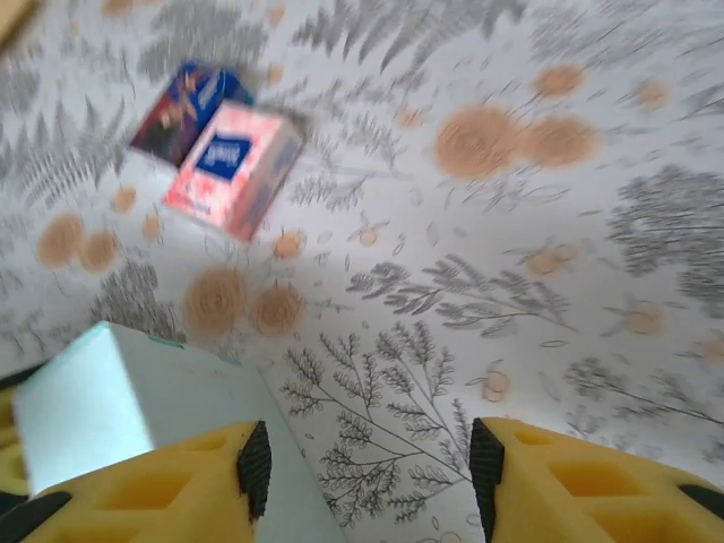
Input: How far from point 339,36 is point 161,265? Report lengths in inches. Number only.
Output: 7.6
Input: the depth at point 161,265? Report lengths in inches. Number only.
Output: 10.9
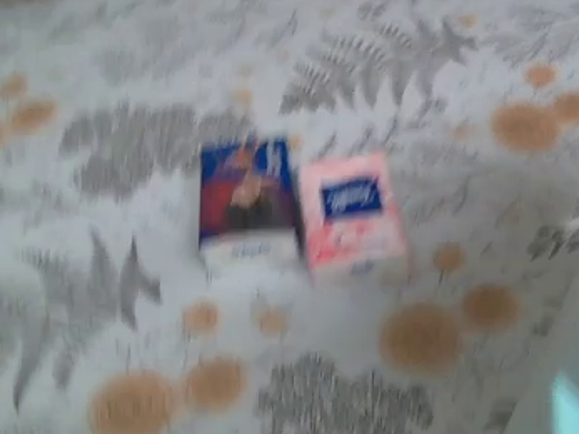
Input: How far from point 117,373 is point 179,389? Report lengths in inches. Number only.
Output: 1.3
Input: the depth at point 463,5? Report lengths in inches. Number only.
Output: 19.9
